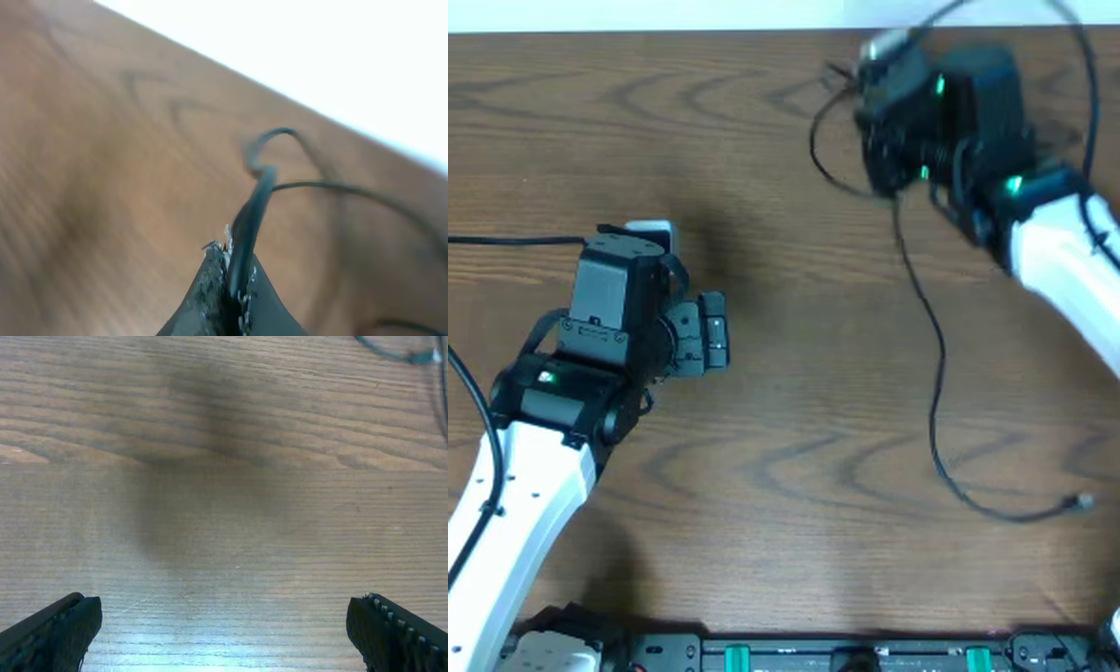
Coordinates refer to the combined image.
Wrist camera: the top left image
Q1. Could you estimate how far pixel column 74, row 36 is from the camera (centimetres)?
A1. Around 46.6 centimeters

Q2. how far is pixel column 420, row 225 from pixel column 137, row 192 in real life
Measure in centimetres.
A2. Around 28.5 centimeters

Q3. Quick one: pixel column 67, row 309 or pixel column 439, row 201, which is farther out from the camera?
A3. Pixel column 439, row 201

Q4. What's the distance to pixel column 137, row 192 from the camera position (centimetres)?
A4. Around 32.0 centimeters

